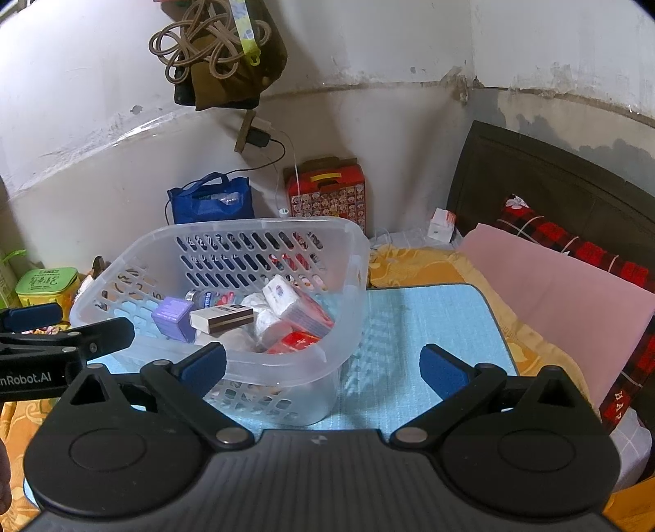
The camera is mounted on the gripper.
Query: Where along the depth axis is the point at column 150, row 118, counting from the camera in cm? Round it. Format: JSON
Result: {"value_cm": 70}
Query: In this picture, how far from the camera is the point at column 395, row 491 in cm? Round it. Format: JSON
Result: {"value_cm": 4}
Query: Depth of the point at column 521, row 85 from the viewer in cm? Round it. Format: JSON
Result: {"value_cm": 70}
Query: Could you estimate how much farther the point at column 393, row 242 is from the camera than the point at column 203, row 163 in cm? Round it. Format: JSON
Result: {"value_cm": 27}
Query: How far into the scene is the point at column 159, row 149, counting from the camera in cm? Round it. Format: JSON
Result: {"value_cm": 77}
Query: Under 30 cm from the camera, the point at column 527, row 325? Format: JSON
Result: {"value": false}
